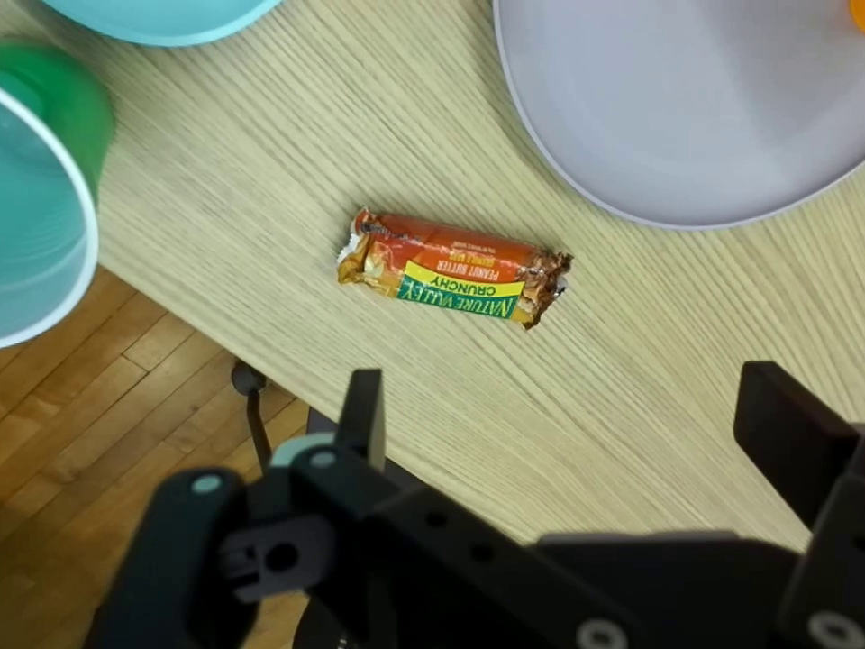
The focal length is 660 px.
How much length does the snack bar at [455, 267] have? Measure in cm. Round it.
Roughly 12 cm
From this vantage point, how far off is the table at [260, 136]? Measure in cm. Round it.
Roughly 31 cm
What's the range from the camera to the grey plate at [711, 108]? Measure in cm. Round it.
Roughly 34 cm
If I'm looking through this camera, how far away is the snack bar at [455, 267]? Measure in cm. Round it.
Roughly 34 cm
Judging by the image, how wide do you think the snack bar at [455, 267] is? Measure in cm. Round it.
Roughly 4 cm
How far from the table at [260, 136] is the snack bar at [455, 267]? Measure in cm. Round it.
Roughly 11 cm
